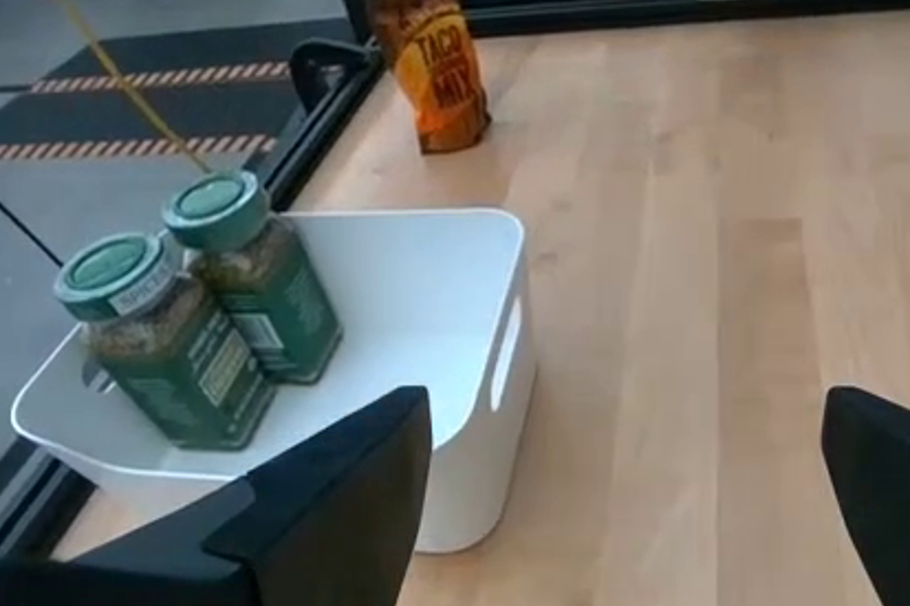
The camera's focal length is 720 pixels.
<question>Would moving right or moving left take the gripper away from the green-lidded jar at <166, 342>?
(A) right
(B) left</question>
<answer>A</answer>
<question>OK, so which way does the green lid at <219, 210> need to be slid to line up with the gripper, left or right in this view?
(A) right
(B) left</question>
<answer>A</answer>
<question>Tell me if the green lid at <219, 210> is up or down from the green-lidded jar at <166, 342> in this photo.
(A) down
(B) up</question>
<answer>B</answer>
